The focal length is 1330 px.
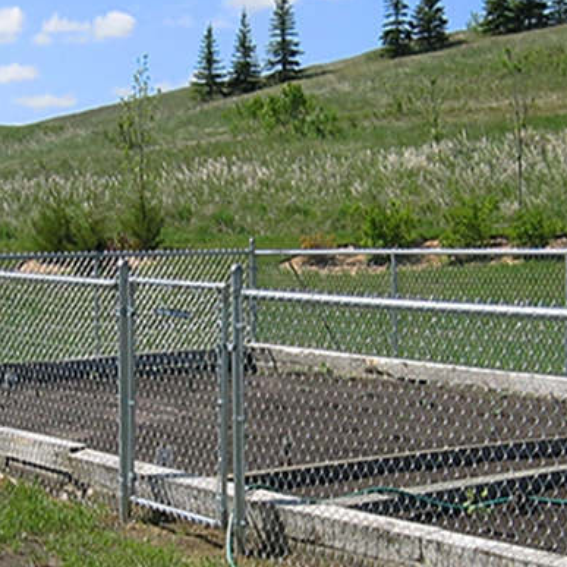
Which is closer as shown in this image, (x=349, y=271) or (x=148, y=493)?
(x=148, y=493)

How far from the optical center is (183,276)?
17717 mm

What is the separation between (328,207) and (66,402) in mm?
23711

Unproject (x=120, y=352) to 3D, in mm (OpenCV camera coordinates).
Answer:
(-931, 393, 7748)

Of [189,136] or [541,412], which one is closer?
[541,412]

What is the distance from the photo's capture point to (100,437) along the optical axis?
32.9 feet

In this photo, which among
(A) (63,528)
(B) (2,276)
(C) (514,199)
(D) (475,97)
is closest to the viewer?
(A) (63,528)

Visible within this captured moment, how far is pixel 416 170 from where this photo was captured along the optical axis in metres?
36.6

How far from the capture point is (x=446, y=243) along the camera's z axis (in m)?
24.5

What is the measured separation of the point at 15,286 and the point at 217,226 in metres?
19.7

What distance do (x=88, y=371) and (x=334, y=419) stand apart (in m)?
3.42

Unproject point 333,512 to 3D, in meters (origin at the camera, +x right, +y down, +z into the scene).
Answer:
(0.24, 1.11, 6.50)

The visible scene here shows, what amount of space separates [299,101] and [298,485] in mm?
55543

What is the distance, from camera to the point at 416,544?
6003 mm

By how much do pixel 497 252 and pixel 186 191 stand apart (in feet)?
91.5

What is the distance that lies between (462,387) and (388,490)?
13.9 feet

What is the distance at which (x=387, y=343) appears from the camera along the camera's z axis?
1427 cm

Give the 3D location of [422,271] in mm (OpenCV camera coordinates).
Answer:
(1900, -159, 18096)

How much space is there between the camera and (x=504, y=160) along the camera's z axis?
36.5 meters

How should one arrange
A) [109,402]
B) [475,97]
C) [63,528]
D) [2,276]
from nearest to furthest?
1. [63,528]
2. [2,276]
3. [109,402]
4. [475,97]

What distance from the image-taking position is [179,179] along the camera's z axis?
4067cm

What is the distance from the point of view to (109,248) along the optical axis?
25.2m

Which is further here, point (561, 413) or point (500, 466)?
point (561, 413)
